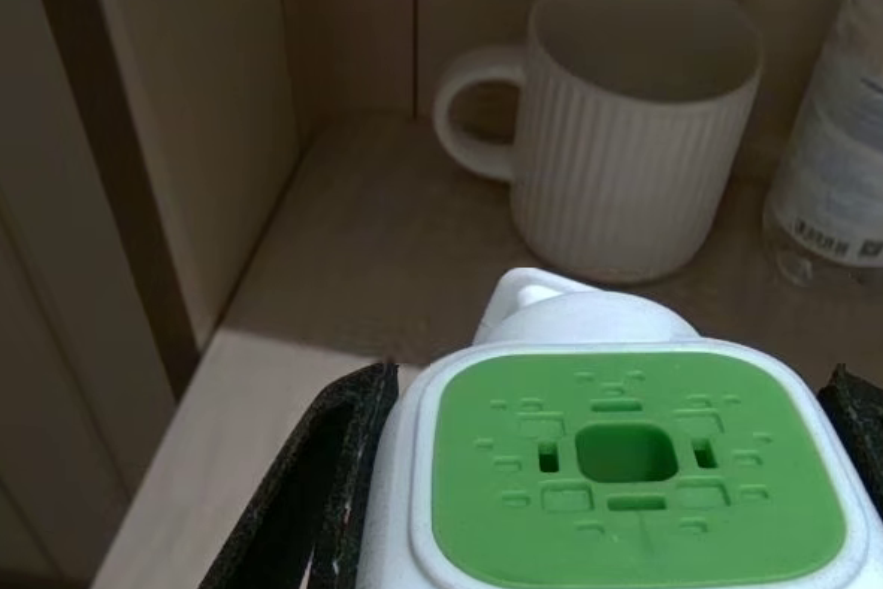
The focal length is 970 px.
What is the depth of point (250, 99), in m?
0.363
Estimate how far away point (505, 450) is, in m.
0.095
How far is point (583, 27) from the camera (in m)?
0.382
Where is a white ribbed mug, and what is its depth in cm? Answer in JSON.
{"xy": [628, 69], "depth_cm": 39.3}
